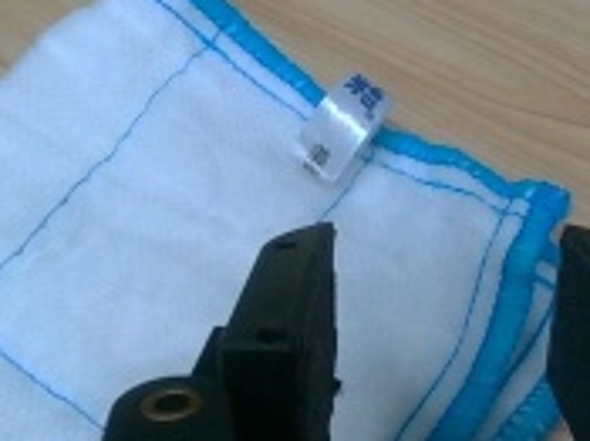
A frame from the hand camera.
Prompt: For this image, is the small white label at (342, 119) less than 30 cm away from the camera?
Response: Yes

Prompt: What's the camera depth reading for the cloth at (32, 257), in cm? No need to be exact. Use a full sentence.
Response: Looking through the camera, the cloth at (32, 257) is about 15 cm away.

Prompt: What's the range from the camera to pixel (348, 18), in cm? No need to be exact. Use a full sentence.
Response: The range from the camera to pixel (348, 18) is 20 cm.

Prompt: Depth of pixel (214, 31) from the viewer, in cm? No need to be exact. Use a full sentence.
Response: Judging by eye, pixel (214, 31) is 17 cm from the camera.

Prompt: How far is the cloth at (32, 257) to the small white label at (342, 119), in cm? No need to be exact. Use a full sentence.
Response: The cloth at (32, 257) and the small white label at (342, 119) sit about 7 cm from each other.

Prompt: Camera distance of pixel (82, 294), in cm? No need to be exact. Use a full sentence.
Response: Along the camera's viewing axis, pixel (82, 294) is 15 cm out.

